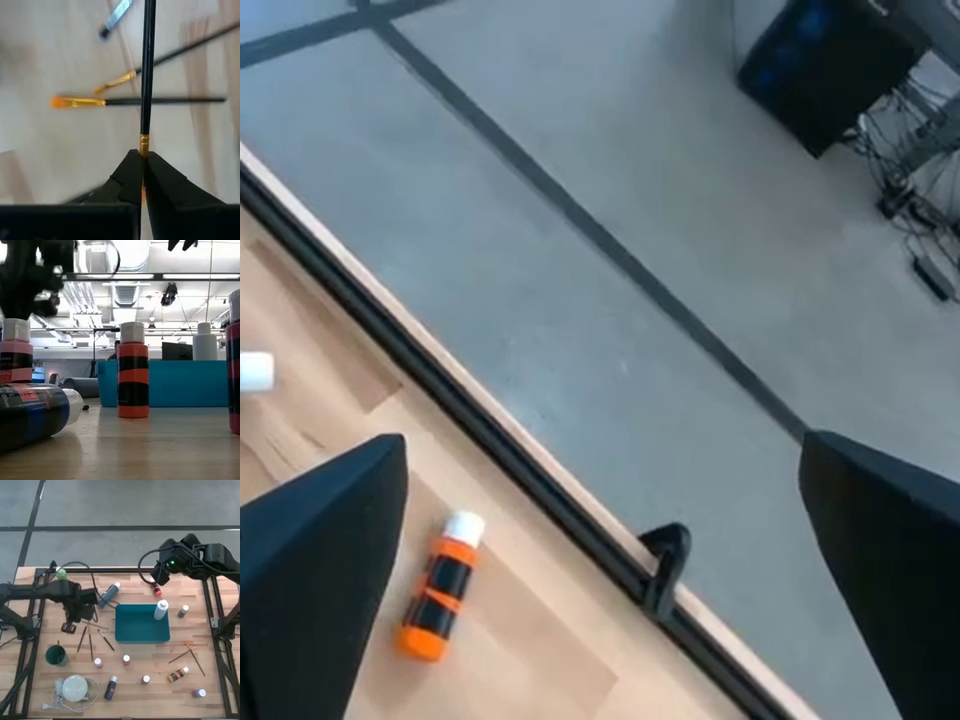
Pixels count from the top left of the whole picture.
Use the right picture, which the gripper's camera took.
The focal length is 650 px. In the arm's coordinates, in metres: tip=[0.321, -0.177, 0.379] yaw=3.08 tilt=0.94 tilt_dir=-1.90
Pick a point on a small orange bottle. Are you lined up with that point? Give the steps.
Small orange bottle: pixel (434, 586)
Going straight down, the gripper lands at: (375, 669)
Offset right in the picture ≈ 0.030 m
Offset up in the picture ≈ 0.050 m
Picture right, in the arm's axes = (cos(yaw), sin(yaw)) = (cos(3.08), sin(3.08)) = (-0.998, 0.062)
Picture up, in the arm's axes = (-sin(yaw), cos(yaw)) = (-0.062, -0.998)
Move = offset right × picture right + offset up × picture up = 0.030 × (-0.998, 0.062) + 0.050 × (-0.062, -0.998) = (-0.033, -0.048) m
Goal = tip + move = (0.321, -0.177) + (-0.033, -0.048) = (0.288, -0.225) m
Distance to move = √((-0.033)² + (-0.048)²) = 0.058 m
Lined up (within 0.02 m)? 0.058 ≥ 0.02, so no
